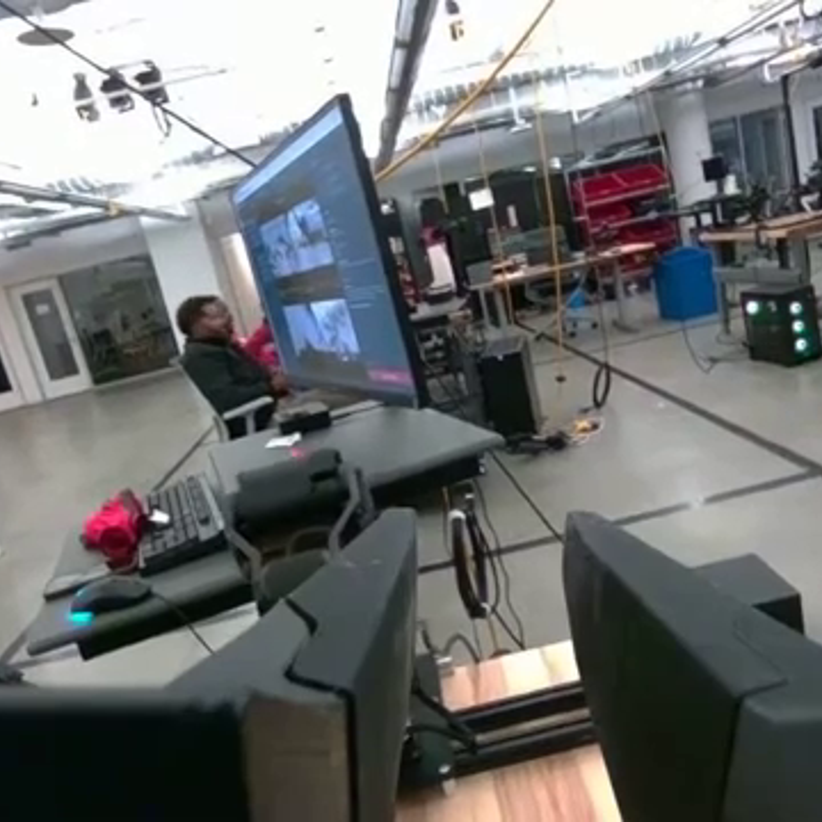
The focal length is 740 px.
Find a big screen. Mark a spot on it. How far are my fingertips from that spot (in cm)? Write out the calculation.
Where the fingertips would meet: pixel (490, 539), depth ≈ 10.9 cm
Big screen: pixel (318, 240), depth ≈ 119.2 cm
Forward = object depth - fingertip depth = 119.2 - 10.9 = 108.3 cm
Right of the fingertips ≈ -17.2 cm
Down from the fingertips ≈ -29.6 cm
Straight-line distance = √(forward² + right² + down²) = √(108.3² + (-17.2)² + (-29.6)²) = 113.6 cm
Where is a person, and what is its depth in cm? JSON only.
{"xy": [231, 355], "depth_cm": 340.3}
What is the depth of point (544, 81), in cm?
537.6
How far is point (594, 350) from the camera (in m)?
6.266
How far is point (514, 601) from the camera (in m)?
2.812
